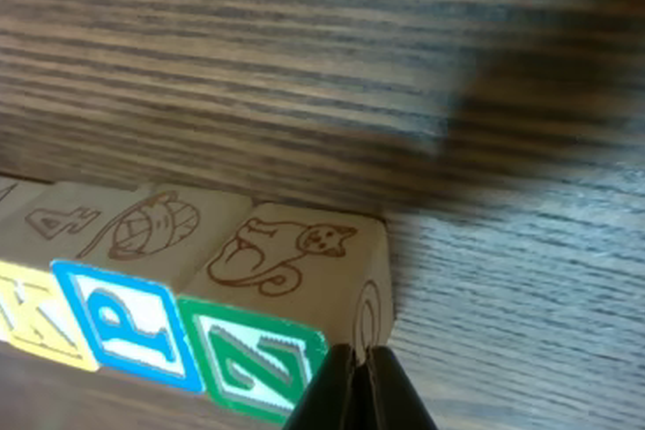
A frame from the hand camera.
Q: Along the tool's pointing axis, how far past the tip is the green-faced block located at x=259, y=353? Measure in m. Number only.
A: 0.005
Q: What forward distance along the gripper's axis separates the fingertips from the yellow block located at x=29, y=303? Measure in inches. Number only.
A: 1.1
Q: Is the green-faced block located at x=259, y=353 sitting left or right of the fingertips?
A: left
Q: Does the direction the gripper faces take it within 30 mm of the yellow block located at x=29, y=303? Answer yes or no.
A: no
